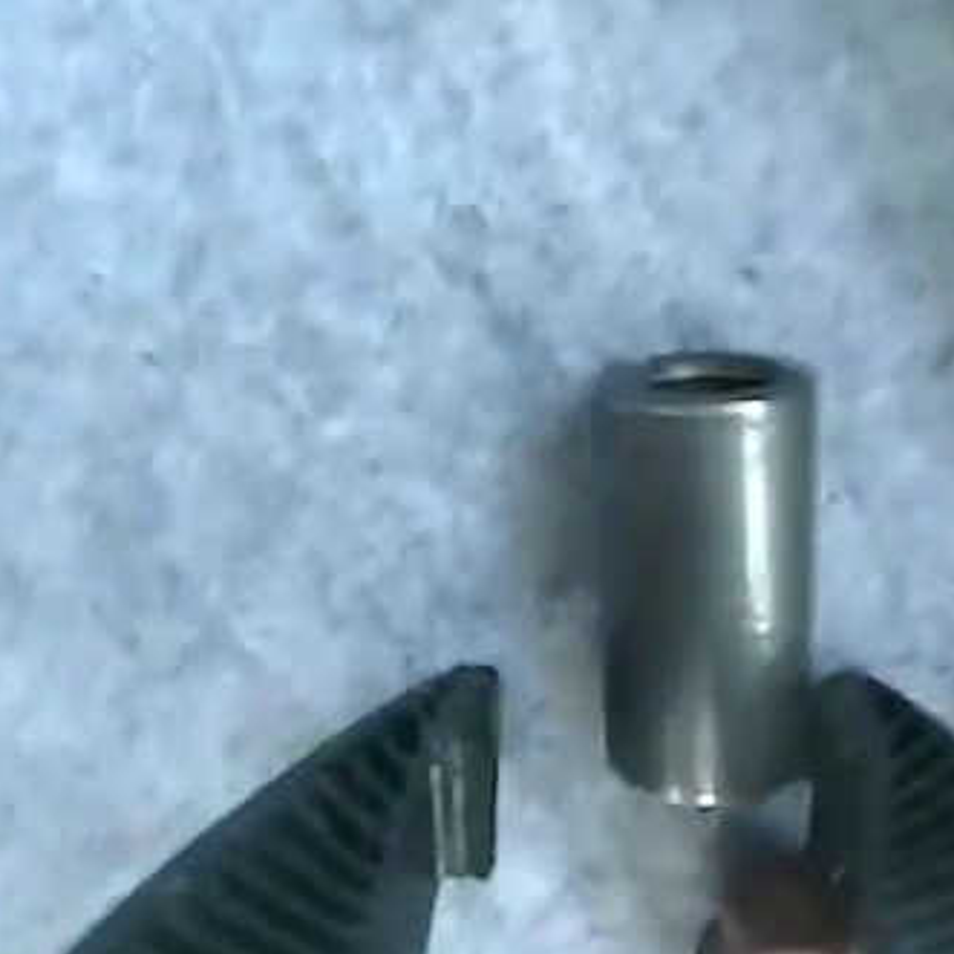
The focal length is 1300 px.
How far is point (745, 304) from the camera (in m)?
0.108
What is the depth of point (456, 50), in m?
0.100
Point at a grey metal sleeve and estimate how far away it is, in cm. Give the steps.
Position in the image: (704, 566)
Edge pixels: (703, 353), (703, 805)
Apparent span = 805 - 353 = 452 px
Actual span ≈ 3.7 cm
Distance = focal length * actual span / apparent span = 1300 * 3.7 / 452 = 10.6 cm
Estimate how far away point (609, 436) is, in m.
0.101
